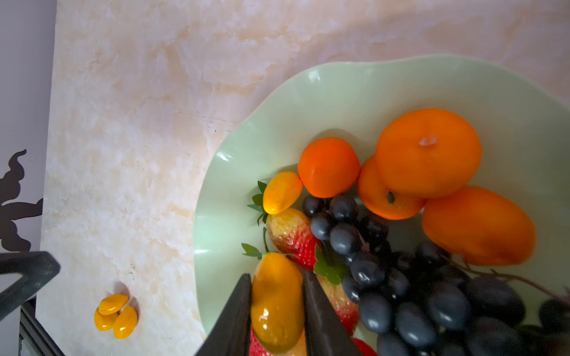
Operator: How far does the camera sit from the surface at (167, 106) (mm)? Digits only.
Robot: 248
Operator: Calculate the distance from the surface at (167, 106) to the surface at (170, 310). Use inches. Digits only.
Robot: 9.5
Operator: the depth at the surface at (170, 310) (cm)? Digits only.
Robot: 25.5
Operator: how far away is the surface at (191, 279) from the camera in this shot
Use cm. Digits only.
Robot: 23.9
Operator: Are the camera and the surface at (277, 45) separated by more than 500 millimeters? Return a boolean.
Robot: False
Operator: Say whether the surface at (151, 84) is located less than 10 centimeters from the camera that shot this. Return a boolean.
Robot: False
